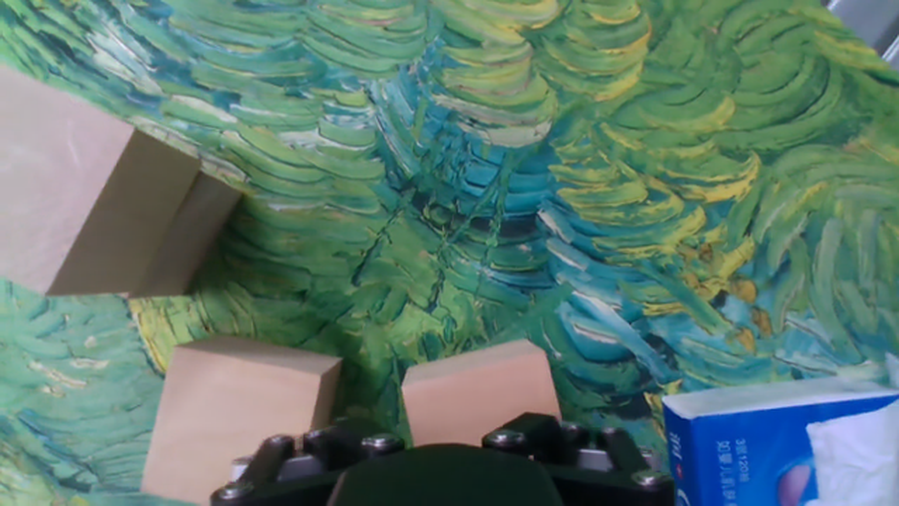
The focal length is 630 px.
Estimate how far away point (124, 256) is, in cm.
22.7
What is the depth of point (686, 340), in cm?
31.5
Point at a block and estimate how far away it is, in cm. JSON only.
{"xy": [469, 391], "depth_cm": 25.3}
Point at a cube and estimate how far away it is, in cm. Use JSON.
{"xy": [114, 210], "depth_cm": 20.6}
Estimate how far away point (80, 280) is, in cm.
20.8
